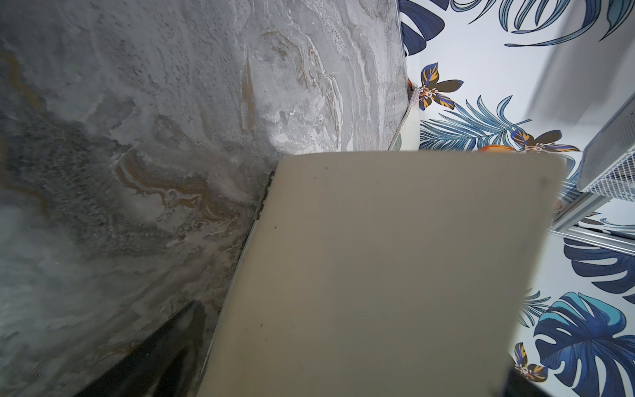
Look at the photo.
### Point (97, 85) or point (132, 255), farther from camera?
point (132, 255)

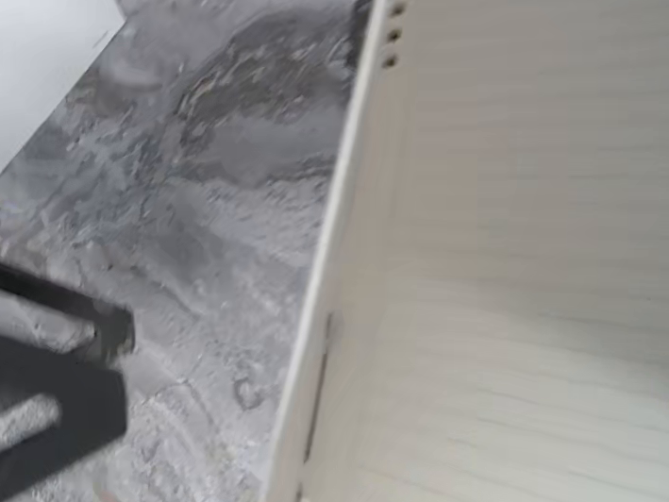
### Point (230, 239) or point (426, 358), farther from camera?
point (230, 239)

